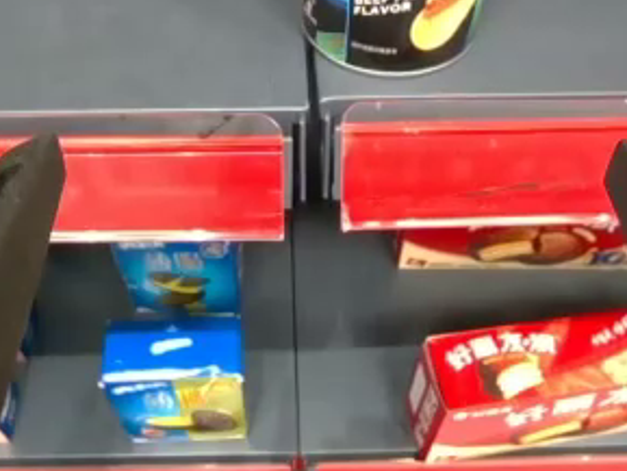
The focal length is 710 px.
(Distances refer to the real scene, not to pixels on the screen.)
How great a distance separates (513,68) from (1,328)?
20.9 centimetres

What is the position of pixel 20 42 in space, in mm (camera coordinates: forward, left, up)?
(262, 112, 74)

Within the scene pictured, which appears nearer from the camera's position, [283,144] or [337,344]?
[283,144]

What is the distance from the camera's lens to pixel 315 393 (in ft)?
2.00

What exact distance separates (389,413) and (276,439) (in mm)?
96

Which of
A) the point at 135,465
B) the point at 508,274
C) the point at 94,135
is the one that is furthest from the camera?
the point at 508,274

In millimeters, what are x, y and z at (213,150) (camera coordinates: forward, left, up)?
(243, 35, 30)

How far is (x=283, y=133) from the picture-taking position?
0.25m

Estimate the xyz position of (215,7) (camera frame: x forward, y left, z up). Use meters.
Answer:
(0.275, 0.039, 0.091)

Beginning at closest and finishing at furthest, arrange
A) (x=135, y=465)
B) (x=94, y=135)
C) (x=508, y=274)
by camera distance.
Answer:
(x=94, y=135) → (x=135, y=465) → (x=508, y=274)

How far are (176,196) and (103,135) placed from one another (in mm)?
33

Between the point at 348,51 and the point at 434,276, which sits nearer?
the point at 348,51

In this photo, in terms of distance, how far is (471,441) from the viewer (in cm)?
55.4

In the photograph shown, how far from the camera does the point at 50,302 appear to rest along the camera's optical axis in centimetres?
64.2

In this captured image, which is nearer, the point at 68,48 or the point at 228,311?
the point at 68,48

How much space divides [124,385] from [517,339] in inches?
11.06

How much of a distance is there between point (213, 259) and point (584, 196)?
0.35 metres

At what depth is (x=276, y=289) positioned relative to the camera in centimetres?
66.2

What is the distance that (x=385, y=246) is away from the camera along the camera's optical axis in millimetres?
688

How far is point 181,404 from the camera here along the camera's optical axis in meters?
0.52

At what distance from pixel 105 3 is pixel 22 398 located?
422 millimetres

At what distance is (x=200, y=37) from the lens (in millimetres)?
265

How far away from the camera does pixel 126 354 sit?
0.49m
